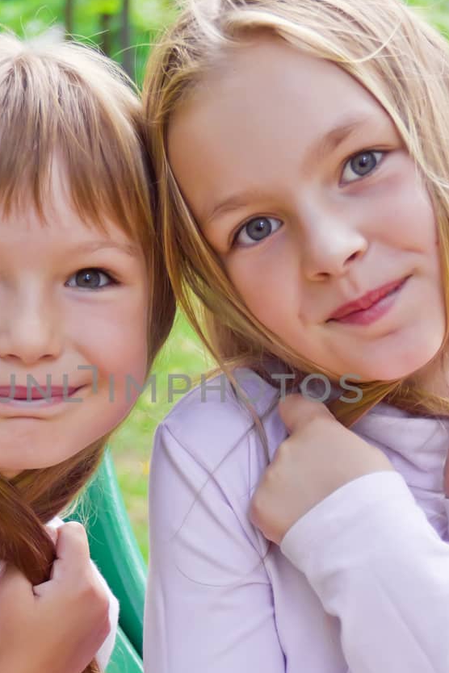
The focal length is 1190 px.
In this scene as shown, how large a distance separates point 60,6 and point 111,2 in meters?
3.37

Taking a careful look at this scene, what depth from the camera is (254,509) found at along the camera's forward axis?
1.31 m

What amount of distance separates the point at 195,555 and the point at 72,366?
25 cm

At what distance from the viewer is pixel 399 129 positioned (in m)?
1.33

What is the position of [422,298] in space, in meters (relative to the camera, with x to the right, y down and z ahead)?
(0.22, -0.04, 1.33)

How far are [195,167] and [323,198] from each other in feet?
0.51

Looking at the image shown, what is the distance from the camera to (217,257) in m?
1.40

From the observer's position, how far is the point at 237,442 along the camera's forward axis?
1379 mm

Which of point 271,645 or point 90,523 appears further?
point 90,523

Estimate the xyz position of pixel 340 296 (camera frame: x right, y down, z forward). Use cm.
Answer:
(13, -4, 131)

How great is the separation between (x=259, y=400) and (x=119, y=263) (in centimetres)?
25

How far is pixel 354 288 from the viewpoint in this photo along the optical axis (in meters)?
1.30

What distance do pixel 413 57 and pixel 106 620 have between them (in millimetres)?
782

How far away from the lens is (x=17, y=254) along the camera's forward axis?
131cm

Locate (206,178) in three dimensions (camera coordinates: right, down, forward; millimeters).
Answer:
(-21, -177, 1353)

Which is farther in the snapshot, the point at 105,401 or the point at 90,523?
the point at 90,523

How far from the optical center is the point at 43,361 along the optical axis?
130 cm

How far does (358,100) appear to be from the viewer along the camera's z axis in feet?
4.33

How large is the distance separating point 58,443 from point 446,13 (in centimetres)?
1870

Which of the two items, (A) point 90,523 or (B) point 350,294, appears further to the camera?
(A) point 90,523

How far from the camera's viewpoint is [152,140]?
1.44 m
